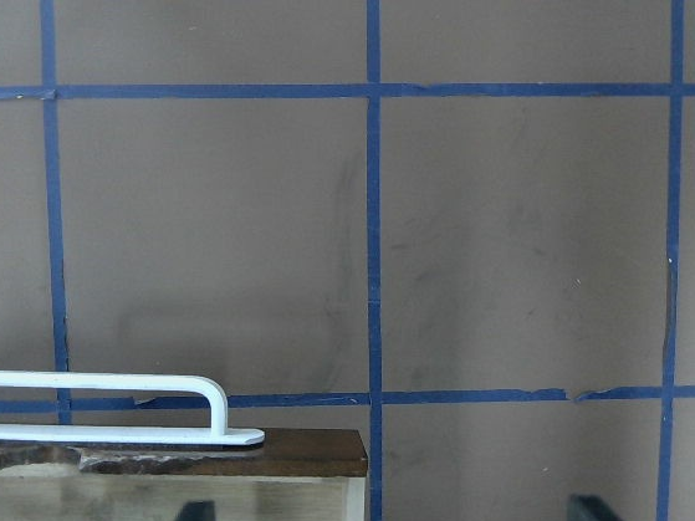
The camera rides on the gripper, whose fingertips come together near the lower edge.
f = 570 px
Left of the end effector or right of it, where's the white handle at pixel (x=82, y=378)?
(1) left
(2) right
1
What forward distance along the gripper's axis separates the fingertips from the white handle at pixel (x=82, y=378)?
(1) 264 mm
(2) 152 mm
2
